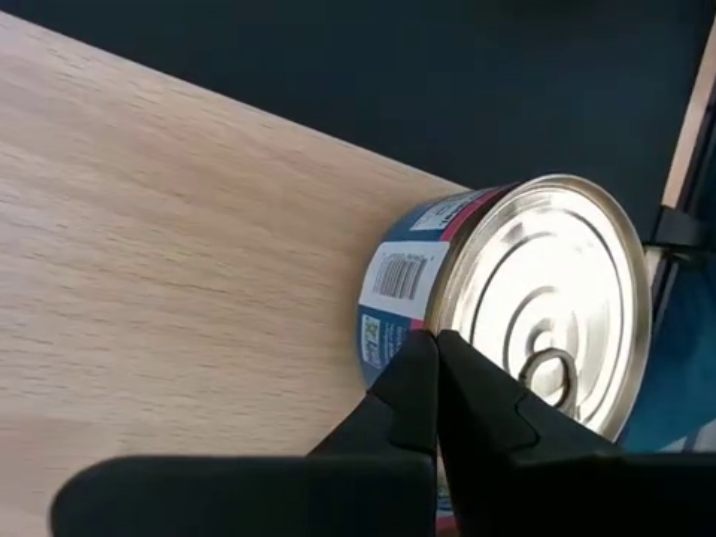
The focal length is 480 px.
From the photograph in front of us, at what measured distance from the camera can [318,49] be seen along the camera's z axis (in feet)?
0.612

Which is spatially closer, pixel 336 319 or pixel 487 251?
pixel 487 251

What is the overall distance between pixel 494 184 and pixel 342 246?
0.109 meters

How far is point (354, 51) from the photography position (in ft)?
0.632

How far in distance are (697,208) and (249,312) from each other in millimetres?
290

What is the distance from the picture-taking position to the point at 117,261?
0.420 ft

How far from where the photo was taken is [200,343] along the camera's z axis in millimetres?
139

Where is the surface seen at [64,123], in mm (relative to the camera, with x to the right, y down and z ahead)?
(-70, -35, 119)

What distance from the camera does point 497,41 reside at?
8.58 inches

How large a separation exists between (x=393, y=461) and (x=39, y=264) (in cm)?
11.9

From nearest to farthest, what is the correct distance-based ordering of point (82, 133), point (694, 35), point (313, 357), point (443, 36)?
point (82, 133), point (313, 357), point (443, 36), point (694, 35)

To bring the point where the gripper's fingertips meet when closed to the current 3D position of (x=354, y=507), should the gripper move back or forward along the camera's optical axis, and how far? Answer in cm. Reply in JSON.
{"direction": "back", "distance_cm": 7.3}

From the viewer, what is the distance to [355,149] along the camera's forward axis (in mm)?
150

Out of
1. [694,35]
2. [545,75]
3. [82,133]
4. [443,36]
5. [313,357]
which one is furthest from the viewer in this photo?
[694,35]

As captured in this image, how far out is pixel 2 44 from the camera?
113mm

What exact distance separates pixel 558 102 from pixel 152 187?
0.198m

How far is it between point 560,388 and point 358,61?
0.143m

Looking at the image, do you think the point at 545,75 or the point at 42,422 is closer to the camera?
the point at 42,422

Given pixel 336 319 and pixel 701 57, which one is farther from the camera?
pixel 701 57

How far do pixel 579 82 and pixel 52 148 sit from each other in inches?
9.11

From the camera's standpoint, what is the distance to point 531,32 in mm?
224

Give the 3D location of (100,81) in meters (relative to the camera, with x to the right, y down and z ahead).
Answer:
(-0.063, -0.046, 0.121)

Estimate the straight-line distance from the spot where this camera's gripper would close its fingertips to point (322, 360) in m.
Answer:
0.054

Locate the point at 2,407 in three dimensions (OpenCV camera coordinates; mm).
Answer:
(-88, 34, 123)

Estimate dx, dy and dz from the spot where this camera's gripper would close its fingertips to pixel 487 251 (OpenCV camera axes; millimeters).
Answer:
(17, -25, 13)

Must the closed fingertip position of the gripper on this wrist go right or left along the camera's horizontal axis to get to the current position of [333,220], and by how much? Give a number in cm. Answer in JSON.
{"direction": "left", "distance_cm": 2.3}

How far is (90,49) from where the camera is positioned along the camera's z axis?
0.119 m
